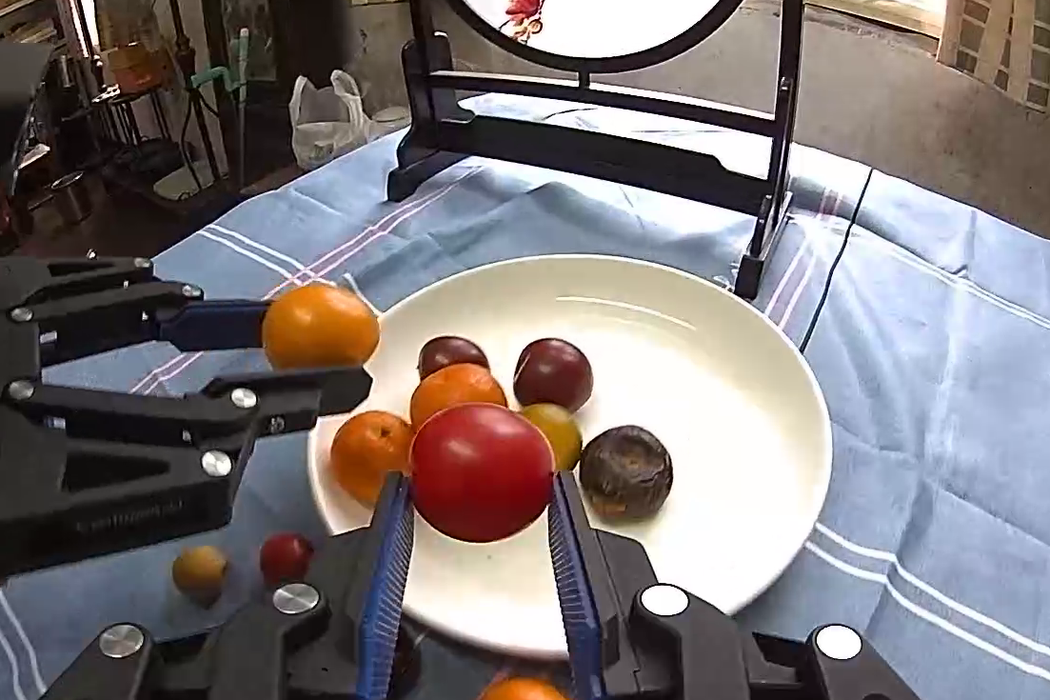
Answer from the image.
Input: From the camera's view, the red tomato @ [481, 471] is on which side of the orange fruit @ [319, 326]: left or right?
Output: Right.
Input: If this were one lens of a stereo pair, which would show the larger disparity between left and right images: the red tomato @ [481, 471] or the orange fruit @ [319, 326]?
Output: The red tomato.
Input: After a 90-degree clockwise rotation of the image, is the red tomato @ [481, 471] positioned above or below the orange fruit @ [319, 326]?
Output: Below.
